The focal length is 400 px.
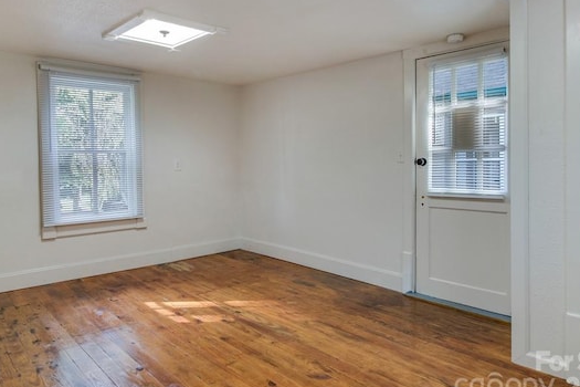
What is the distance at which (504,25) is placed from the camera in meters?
2.96

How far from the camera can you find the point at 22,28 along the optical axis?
9.92 ft

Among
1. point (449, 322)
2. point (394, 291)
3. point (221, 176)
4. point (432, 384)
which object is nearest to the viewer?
point (432, 384)

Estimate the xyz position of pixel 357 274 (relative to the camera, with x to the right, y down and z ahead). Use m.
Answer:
(0.69, 0.83, 4.15)

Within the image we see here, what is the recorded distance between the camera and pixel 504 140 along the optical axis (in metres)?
3.02

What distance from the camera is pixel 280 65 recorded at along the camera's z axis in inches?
168

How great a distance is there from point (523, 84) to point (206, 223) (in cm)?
398

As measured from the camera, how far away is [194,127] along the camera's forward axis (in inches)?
200

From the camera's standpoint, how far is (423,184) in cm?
358

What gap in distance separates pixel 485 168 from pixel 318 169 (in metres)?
1.83

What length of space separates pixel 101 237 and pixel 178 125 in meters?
1.56

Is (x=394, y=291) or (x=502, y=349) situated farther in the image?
(x=394, y=291)

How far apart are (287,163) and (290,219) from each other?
0.69 m

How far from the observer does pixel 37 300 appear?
359cm

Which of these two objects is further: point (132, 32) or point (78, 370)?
point (132, 32)

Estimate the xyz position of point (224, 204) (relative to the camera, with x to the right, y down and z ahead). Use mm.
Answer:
(-882, 138, 5448)

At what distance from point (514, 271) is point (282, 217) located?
300 cm

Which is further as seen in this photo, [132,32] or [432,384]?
[132,32]

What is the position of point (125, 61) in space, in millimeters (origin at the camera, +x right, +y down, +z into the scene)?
(-1686, -1355, 4087)

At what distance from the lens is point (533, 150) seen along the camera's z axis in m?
2.28

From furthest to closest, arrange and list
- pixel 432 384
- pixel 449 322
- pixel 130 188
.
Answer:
pixel 130 188, pixel 449 322, pixel 432 384

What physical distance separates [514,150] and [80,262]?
13.6 ft

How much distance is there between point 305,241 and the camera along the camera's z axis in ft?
15.5
